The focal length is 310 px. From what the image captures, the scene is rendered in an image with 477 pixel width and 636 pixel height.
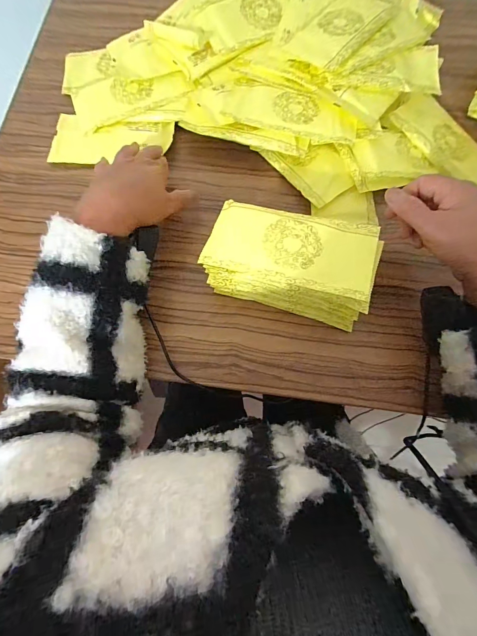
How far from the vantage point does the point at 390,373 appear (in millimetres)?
360

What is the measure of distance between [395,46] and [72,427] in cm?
60.7

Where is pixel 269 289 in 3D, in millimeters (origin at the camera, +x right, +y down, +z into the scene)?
(35, -32, 344)

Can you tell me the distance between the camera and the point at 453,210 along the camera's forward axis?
0.937ft

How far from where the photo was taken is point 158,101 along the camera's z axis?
0.438 meters

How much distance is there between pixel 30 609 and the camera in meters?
0.125

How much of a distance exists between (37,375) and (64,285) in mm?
87

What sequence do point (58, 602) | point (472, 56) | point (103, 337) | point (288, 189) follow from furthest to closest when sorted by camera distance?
1. point (472, 56)
2. point (288, 189)
3. point (103, 337)
4. point (58, 602)

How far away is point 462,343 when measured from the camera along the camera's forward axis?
0.289 m

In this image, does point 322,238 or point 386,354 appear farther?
point 386,354

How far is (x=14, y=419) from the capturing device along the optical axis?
270 mm

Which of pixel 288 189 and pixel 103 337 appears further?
pixel 288 189

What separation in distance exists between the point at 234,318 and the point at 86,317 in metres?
0.168

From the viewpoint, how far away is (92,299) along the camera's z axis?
282mm

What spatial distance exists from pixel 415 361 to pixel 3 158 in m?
0.613

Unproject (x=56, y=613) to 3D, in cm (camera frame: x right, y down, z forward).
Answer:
(-7.4, 12.0, 12.5)

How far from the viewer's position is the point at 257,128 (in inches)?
15.89

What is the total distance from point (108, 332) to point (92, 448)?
102 mm

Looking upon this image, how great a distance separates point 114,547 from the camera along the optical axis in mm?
150

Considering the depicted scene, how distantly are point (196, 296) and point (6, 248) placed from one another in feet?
0.881

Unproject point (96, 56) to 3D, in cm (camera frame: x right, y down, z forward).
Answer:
(-22.0, -40.6, 47.9)

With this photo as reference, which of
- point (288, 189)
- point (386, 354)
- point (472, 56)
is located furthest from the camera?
point (472, 56)

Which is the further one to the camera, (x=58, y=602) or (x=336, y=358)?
(x=336, y=358)
